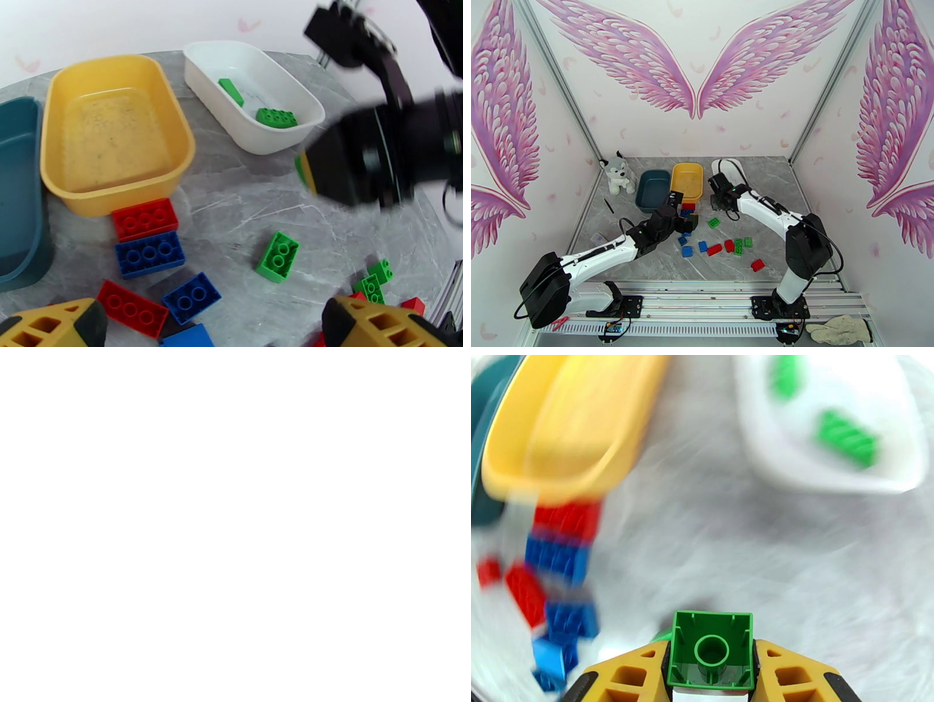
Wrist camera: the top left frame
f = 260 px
1. Determine the displacement, expressed in the gripper frame, that brings the fingertips to the yellow container seen at column 116, row 130. Use inches. A rough figure will do.
5 in to the left; 0 in up; 11 in forward
